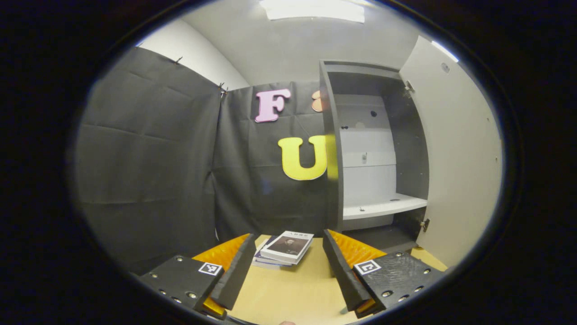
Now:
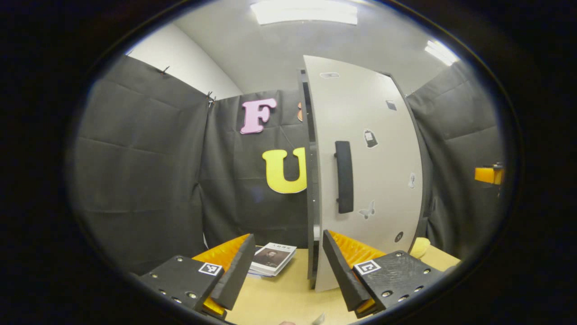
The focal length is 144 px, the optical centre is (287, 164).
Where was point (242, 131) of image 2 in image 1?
[257, 119]
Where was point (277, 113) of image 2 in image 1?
[292, 102]
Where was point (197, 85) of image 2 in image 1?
[208, 76]
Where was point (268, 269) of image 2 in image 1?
[290, 257]
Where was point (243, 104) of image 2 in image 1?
[257, 94]
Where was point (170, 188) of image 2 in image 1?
[182, 176]
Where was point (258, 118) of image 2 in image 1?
[272, 107]
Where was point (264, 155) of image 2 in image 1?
[280, 142]
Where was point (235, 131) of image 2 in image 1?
[250, 120]
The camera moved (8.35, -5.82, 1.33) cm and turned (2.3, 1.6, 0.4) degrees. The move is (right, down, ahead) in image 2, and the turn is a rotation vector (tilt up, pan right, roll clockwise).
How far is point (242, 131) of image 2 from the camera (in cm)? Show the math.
In image 1: (257, 119)
Lens distortion: too large to triangulate
Estimated depth ≈ 107.3 cm
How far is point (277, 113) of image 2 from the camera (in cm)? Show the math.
In image 1: (292, 102)
Lens distortion: too large to triangulate
Estimated depth ≈ 108.4 cm
